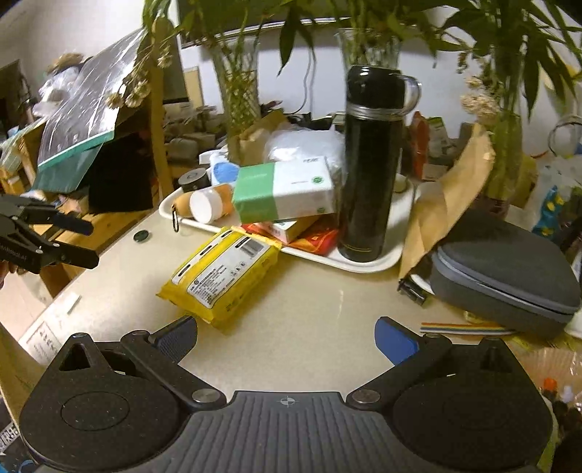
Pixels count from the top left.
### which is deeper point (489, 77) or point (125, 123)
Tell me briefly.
Point (125, 123), I'd say.

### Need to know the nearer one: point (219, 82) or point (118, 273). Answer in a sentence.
Point (118, 273) sits closer.

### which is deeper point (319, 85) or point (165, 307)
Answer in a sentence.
Point (319, 85) sits farther back.

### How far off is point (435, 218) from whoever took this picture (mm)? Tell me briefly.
288 millimeters.

